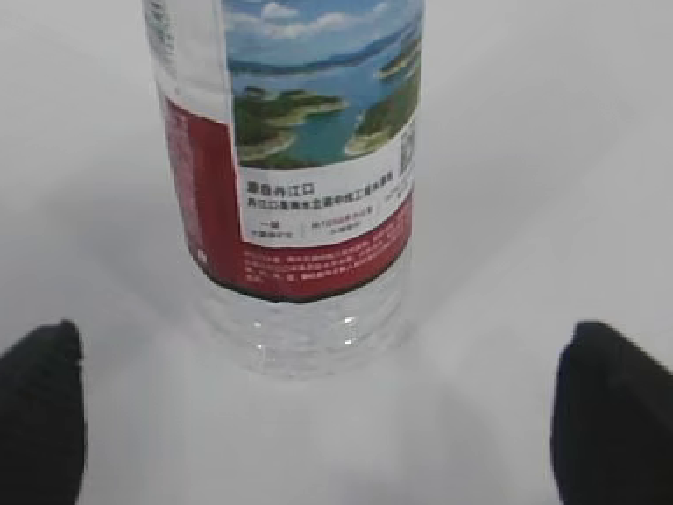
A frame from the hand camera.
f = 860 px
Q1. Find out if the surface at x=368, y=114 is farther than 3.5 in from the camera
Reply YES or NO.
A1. YES

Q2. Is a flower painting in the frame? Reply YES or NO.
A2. NO

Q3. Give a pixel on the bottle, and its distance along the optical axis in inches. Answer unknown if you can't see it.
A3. x=283, y=121, 6.9 in

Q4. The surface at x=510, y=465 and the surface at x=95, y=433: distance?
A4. roughly 4.2 in

